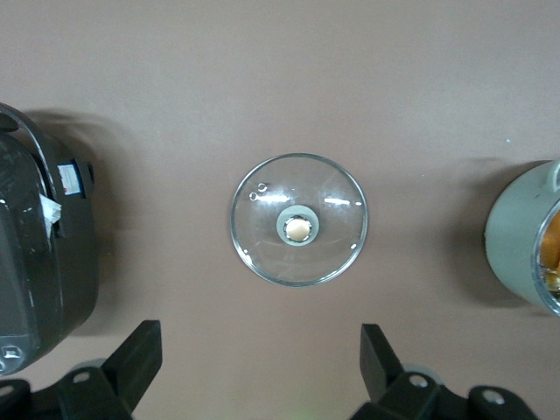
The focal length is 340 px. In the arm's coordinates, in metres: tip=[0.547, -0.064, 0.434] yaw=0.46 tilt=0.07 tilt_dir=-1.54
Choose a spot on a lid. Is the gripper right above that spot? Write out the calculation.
Lid: at (300, 209)
Going straight down, the gripper lands at: (284, 212)
Gap right in the picture ~ 0.028 m
Gap up in the picture ~ 0.006 m
Picture right, in the arm's axes = (cos(yaw), sin(yaw)) = (cos(0.46), sin(0.46)) = (0.896, 0.444)
Picture up, in the arm's axes = (-sin(yaw), cos(yaw)) = (-0.444, 0.896)
Move = gap right * picture right + gap up * picture up = 0.028 * (0.896, 0.444) + 0.006 * (-0.444, 0.896) = (0.022, 0.018) m
Target = tip + move = (0.547, -0.064) + (0.022, 0.018) = (0.569, -0.046) m
Distance to move = sqrt(0.022**2 + 0.018**2) = 0.028 m
Lined up (within 0.02 m)? 0.028 >= 0.02, so no
